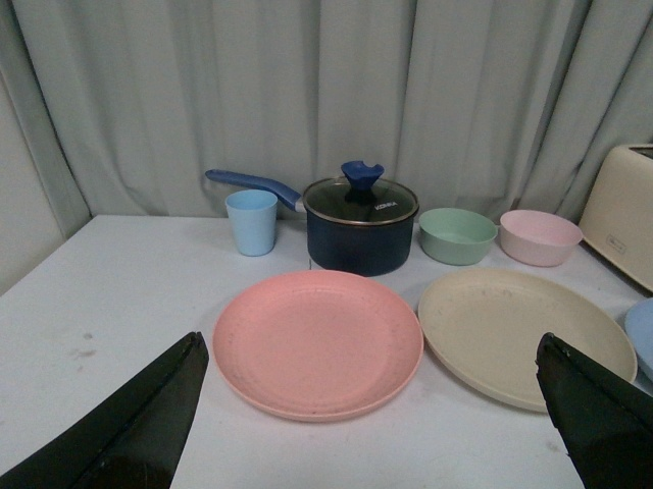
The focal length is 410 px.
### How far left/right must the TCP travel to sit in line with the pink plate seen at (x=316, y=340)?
Left by 0.8 inches

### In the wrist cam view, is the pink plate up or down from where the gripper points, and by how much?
Down by 10.1 inches

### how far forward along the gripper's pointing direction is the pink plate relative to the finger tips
11.0 inches

